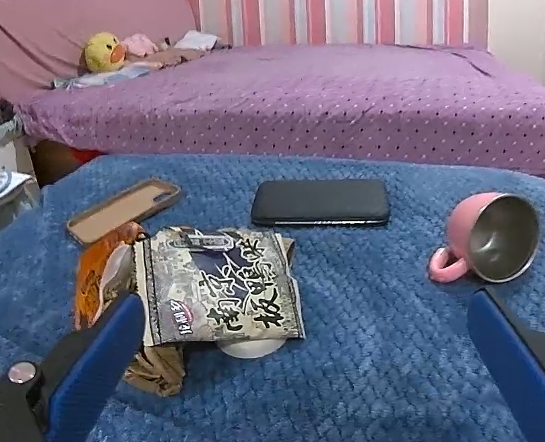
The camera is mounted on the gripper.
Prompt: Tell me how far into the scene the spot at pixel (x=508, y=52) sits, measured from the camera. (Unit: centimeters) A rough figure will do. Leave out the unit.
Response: 186

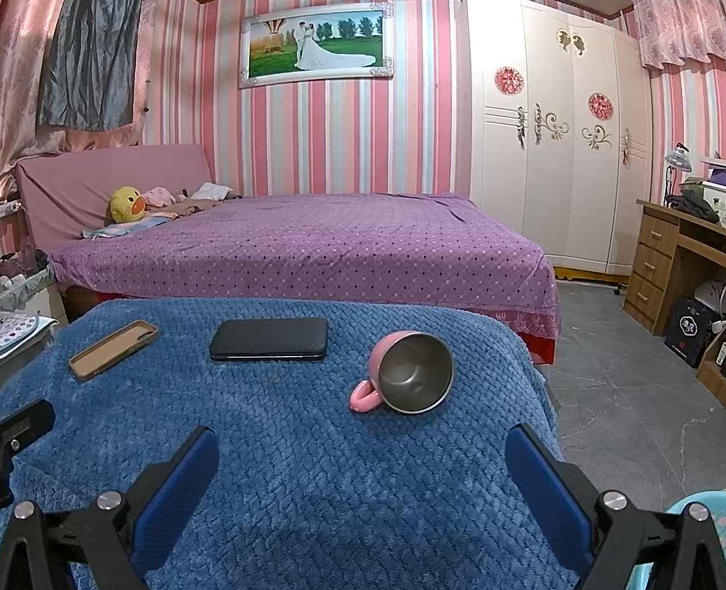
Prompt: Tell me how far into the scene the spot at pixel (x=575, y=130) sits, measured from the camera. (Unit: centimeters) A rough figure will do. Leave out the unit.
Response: 197

